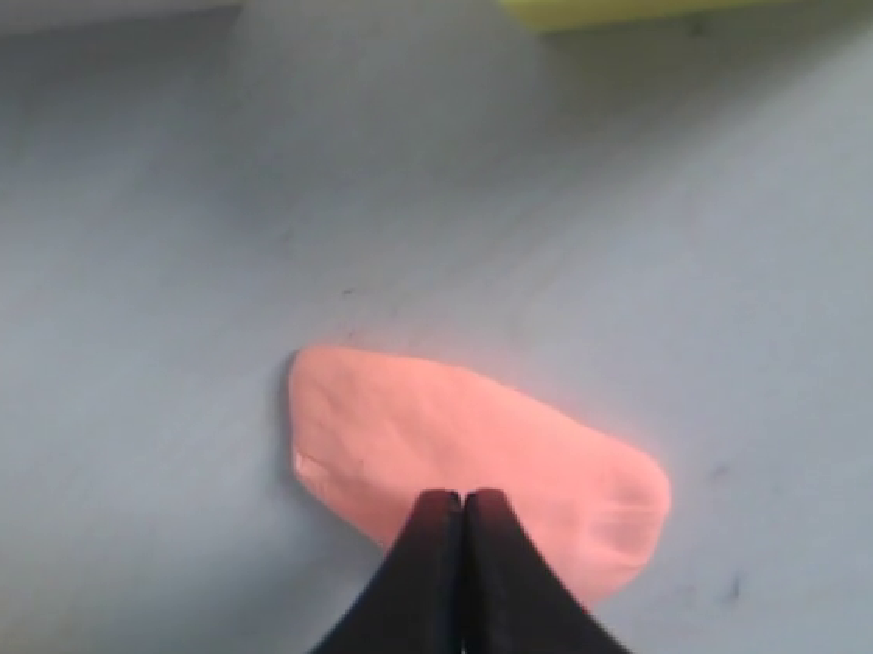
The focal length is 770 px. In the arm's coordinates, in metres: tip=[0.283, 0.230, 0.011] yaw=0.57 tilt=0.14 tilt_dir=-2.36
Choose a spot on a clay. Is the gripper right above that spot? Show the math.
Clay: pixel (386, 427)
Where the gripper would land: (476, 487)
Gap right in the image: about -0.017 m
Gap up in the image: about 0.009 m
Image right, in the arm's axes = (cos(yaw), sin(yaw)) = (cos(0.57), sin(0.57)) = (0.842, 0.540)
Image up, in the arm's axes = (-sin(yaw), cos(yaw)) = (-0.540, 0.842)
Move = gap right * image right + gap up * image up = -0.017 * (0.842, 0.540) + 0.009 * (-0.540, 0.842) = (-0.019, -0.002) m
New position = tip + move = (0.283, 0.230) + (-0.019, -0.002) = (0.264, 0.228) m
Distance to move = sqrt((-0.019)^2 + (-0.002)^2) = 0.019 m
Lined up (within 0.02 m)? 0.019 < 0.02, so yes
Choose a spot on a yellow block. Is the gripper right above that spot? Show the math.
Yellow block: pixel (545, 17)
Where the gripper would land: (476, 487)
Gap right in the image: about 0.006 m
Gap up in the image: about 0.077 m
Image right, in the arm's axes = (cos(yaw), sin(yaw)) = (cos(0.57), sin(0.57)) = (0.842, 0.540)
Image up, in the arm's axes = (-sin(yaw), cos(yaw)) = (-0.540, 0.842)
Move = gap right * image right + gap up * image up = 0.006 * (0.842, 0.540) + 0.077 * (-0.540, 0.842) = (-0.037, 0.068) m
New position = tip + move = (0.283, 0.230) + (-0.037, 0.068) = (0.246, 0.298) m
Distance to move = sqrt((-0.037)^2 + 0.068^2) = 0.077 m
Lined up (within 0.02 m)? 0.077 >= 0.02, so no
